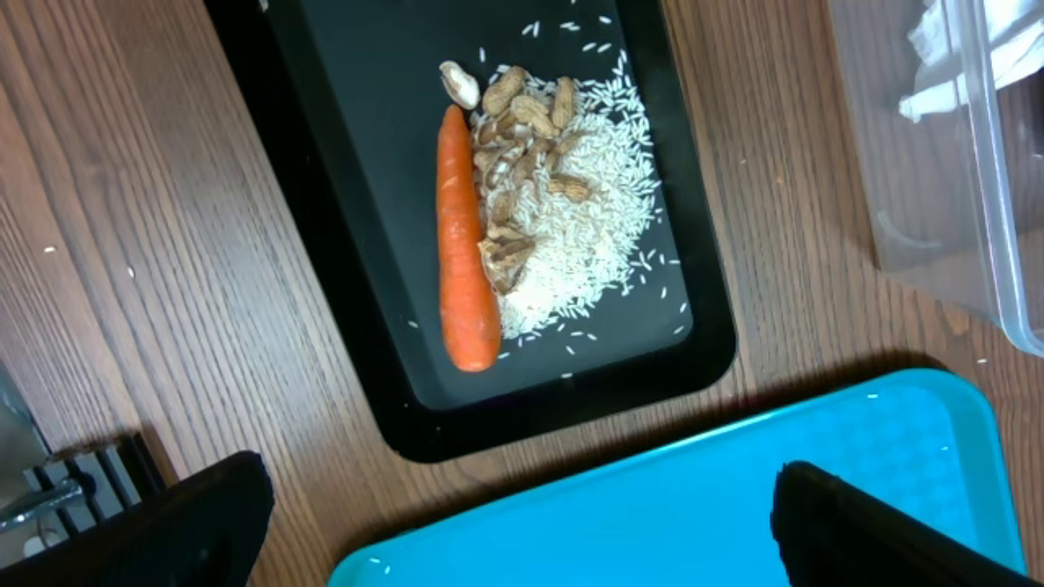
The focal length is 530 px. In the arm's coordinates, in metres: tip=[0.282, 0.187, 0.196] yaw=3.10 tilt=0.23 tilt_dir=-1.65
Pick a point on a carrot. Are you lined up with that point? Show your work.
Carrot: at (468, 308)
Going straight down, the gripper lands at: (520, 283)
Offset right in the picture ≈ -0.026 m
Offset up in the picture ≈ -0.012 m
Picture right, in the arm's axes = (cos(yaw), sin(yaw)) = (cos(3.10), sin(3.10)) = (-0.999, 0.042)
Picture up, in the arm's axes = (-sin(yaw), cos(yaw)) = (-0.042, -0.999)
Move = offset right * picture right + offset up * picture up = -0.026 * (-0.999, 0.042) + (-0.012) * (-0.042, -0.999) = (0.026, 0.011) m
Target = tip + move = (0.282, 0.187) + (0.026, 0.011) = (0.308, 0.198) m
Length of the move = sqrt(0.026^2 + 0.011^2) = 0.028 m
Lined up (within 0.02 m)? 0.028 >= 0.02, so no
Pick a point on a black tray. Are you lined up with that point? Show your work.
Black tray: at (335, 59)
Going straight down, the gripper lands at: (520, 283)
Offset right in the picture ≈ -0.096 m
Offset up in the picture ≈ 0.110 m
Picture right, in the arm's axes = (cos(yaw), sin(yaw)) = (cos(3.10), sin(3.10)) = (-0.999, 0.042)
Picture up, in the arm's axes = (-sin(yaw), cos(yaw)) = (-0.042, -0.999)
Move = offset right * picture right + offset up * picture up = -0.096 * (-0.999, 0.042) + 0.110 * (-0.042, -0.999) = (0.091, -0.114) m
Target = tip + move = (0.282, 0.187) + (0.091, -0.114) = (0.373, 0.073) m
Length of the move = sqrt(0.091^2 + (-0.114)^2) = 0.146 m
Lined up (within 0.02 m)? 0.146 >= 0.02, so no
